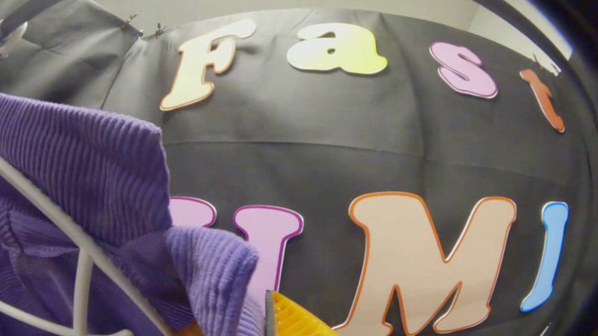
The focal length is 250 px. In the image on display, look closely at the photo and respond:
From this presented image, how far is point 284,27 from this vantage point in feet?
1.951

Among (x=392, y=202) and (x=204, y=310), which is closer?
(x=204, y=310)

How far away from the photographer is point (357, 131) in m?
0.440

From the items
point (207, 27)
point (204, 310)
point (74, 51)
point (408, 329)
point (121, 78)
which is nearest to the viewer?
point (204, 310)

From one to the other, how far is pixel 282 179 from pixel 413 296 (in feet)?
1.095

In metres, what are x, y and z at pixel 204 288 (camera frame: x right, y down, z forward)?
(-0.032, 0.049, 0.072)

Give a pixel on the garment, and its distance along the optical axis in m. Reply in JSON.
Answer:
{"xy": [84, 170], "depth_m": 0.079}

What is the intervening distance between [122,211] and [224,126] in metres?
0.429

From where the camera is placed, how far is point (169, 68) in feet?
2.001

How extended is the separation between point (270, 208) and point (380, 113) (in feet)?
0.970

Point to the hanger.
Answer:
(37, 197)

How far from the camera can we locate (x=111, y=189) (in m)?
0.086

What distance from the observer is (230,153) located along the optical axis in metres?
0.467

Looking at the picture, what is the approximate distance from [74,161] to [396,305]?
45.0 cm

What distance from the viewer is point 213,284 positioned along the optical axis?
0.234 ft

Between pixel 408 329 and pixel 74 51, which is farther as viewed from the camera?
pixel 74 51

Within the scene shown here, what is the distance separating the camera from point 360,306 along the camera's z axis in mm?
328

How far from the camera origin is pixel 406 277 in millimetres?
327

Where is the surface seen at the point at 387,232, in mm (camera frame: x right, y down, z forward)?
(141, 108, 345)
